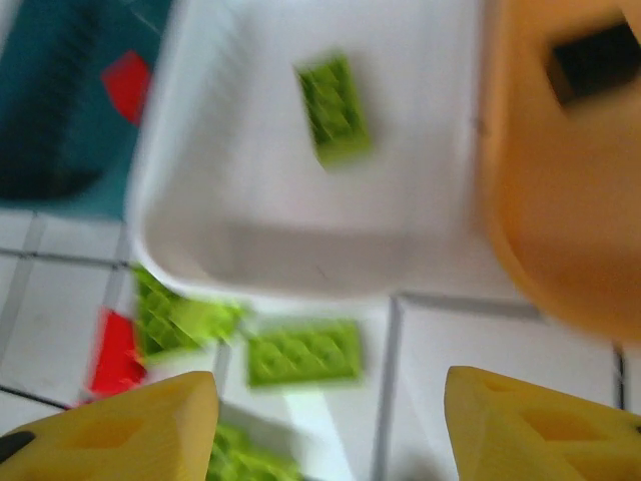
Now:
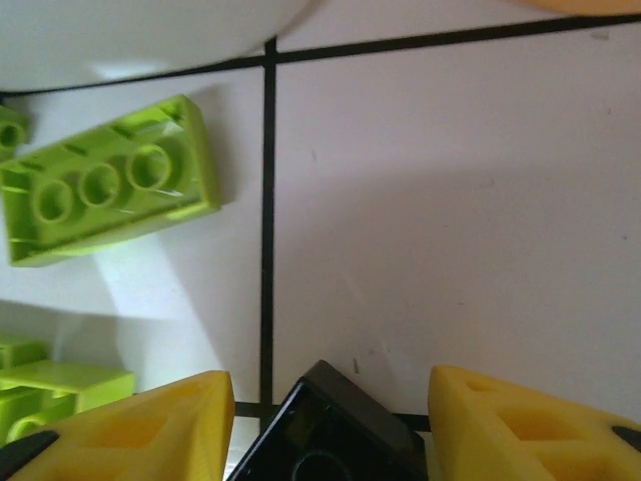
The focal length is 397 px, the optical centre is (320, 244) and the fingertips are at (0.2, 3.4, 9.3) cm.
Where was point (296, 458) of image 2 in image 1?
out of view
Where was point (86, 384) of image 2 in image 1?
[280, 465]
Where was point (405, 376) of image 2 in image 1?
out of view
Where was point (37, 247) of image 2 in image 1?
[257, 379]
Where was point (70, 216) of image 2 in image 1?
[277, 367]
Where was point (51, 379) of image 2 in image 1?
[263, 458]
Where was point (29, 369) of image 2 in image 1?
[247, 449]
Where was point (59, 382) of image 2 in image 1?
[268, 461]
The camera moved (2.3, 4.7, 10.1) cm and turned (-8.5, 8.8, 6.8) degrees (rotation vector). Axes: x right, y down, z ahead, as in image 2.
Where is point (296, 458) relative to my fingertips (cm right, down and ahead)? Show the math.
Match in image 1: out of view, so can't triangulate
Estimated depth ≈ 8.2 cm
Right of the camera = (x - centre x) × depth / focal length = (296 - 320) × 8.2 / 397 = -0.5 cm
Down from the camera = (y - centre y) × depth / focal length = (458 - 244) × 8.2 / 397 = 4.4 cm
From the fingertips = (right, down, depth) - fingertips = (-0.5, 4.4, 8.2) - (0.2, 3.4, 9.3) = (-0.7, 1.0, -1.1) cm
Between the fingers? yes
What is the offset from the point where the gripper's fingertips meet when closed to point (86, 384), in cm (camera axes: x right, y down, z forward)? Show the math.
Match in image 1: (280, 465)
Lens distortion: small
Without the rotation = (280, 465) rotated by (8.5, -8.8, -6.8) degrees = (244, 404)
Parallax in x = 244 - 86 = 158 px
Pixels from centre = 244 - 320 = -76 px
Depth = (focal length × move right - pixels from centre × move ahead) / parallax = (397 × 2.3 - (-76) × 10.1) / 158 = (913.1 - (-767.6)) / 158 = 1680.7 / 158 = 10.6 cm
Right of the camera = (x - centre x) × depth / focal length = (86 - 320) × 10.6 / 397 = -6.2 cm
Down from the camera = (y - centre y) × depth / focal length = (384 - 244) × 10.6 / 397 = 3.7 cm
From the fingertips = (right, down, depth) - fingertips = (-6.2, 3.7, 10.6) - (0.2, 3.4, 9.3) = (-6.4, 0.3, 1.3) cm
Between the fingers? no
